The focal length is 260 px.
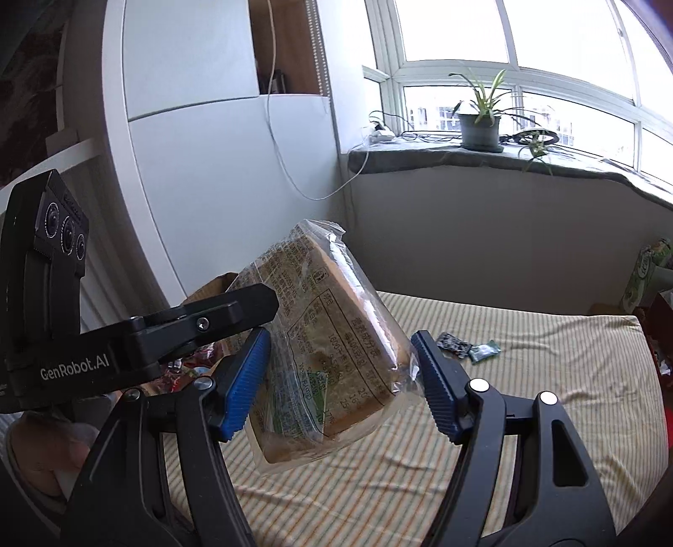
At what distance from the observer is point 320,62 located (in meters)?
0.615

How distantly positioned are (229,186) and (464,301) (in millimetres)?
789

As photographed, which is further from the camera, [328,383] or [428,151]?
[428,151]

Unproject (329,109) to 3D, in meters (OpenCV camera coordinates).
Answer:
(-0.025, -0.489, 0.703)

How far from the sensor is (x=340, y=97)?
28.54 inches

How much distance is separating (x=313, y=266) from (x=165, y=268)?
14.04 inches

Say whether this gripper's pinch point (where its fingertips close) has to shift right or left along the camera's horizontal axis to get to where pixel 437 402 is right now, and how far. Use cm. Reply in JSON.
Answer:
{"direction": "right", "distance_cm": 3.4}

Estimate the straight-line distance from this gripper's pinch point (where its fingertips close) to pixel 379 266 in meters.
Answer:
0.812

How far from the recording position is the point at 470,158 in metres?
0.598

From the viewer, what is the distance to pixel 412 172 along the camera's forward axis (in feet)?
2.300

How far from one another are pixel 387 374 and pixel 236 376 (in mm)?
53

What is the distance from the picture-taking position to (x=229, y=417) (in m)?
0.066

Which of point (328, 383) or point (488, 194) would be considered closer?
point (328, 383)

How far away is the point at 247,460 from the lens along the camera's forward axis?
0.212 metres

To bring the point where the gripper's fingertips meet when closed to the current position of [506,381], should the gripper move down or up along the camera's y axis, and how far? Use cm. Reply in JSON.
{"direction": "down", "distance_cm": 10.7}

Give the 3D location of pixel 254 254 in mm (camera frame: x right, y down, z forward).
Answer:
(-182, -26, 547)

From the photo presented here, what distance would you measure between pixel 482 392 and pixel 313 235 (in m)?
0.099

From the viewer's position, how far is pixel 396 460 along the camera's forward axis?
202mm

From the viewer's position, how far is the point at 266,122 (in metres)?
0.500

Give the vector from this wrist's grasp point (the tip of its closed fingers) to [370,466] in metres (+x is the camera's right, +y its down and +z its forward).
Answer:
(0.032, 0.163, 0.071)

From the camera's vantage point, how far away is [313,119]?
0.646 metres

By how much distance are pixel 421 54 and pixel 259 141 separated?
3.943 feet

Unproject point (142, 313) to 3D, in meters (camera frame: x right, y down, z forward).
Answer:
(-0.410, 0.098, 0.424)

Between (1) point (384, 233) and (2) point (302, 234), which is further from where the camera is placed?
(1) point (384, 233)

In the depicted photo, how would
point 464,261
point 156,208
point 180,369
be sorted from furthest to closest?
point 464,261, point 156,208, point 180,369

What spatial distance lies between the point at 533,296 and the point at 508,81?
3.615 ft

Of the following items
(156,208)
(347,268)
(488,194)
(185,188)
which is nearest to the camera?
(347,268)
